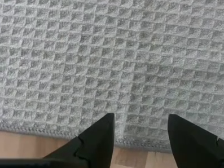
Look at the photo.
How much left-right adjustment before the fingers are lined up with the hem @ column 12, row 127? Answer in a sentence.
For the fingers to line up with the hem @ column 12, row 127, the hand should shift 3.6 inches to the left.

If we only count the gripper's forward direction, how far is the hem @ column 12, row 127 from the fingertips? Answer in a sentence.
The along-axis distance from the fingertips to the hem @ column 12, row 127 works out to 0.7 inches.

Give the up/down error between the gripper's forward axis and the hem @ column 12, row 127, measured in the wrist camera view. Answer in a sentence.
In the wrist view, the vertical jog that puts the tool tip in line with the hem @ column 12, row 127 is 0.5 inches down.

